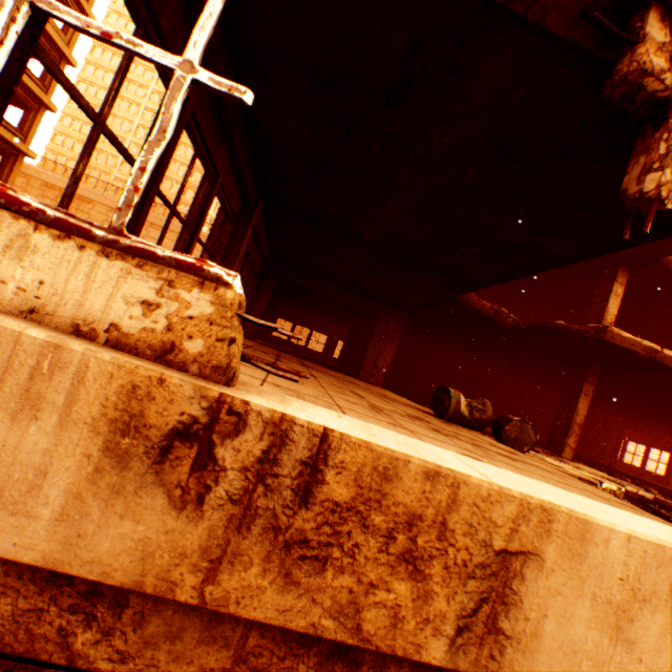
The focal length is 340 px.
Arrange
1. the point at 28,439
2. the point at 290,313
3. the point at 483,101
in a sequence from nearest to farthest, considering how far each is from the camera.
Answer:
the point at 28,439
the point at 483,101
the point at 290,313

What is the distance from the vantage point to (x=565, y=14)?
1.74 metres

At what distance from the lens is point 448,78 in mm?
2604

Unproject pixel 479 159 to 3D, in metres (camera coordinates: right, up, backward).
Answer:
(1.42, 1.75, -3.32)

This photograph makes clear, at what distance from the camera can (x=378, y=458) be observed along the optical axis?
3.94 feet

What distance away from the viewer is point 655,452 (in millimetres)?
53750

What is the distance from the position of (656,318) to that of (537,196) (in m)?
12.9

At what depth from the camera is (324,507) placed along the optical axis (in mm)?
1169

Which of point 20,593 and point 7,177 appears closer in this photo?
point 20,593

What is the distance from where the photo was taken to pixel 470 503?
1.25 m

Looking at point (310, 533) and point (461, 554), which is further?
point (461, 554)

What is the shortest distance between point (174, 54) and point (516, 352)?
11932mm

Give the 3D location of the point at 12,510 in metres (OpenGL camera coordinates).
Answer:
(-0.99, -0.54, -1.03)

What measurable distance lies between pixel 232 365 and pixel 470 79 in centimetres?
281

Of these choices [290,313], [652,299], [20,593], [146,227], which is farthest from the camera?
[146,227]

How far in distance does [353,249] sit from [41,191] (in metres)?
53.0

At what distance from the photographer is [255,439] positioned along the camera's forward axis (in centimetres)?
114

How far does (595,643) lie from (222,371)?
1.79m

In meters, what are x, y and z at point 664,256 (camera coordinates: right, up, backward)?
(8.49, 2.05, -8.70)

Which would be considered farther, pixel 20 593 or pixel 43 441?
pixel 20 593

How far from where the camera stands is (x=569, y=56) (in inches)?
85.2

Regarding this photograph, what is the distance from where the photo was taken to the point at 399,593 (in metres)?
1.20

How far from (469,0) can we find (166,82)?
225 cm
